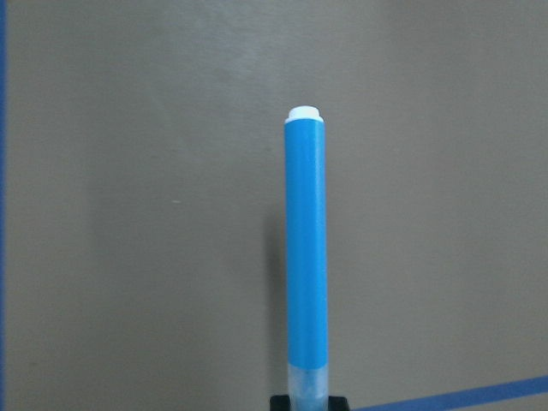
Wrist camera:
Work out how far pixel (243, 379) is from the camera's viewpoint. Answer in m.

0.227m

Work out how far pixel (532, 193) is from pixel (354, 89). Answer in m.

0.131m

How far does pixel (515, 357) lie from the point of view of this shot (m)?

0.241m

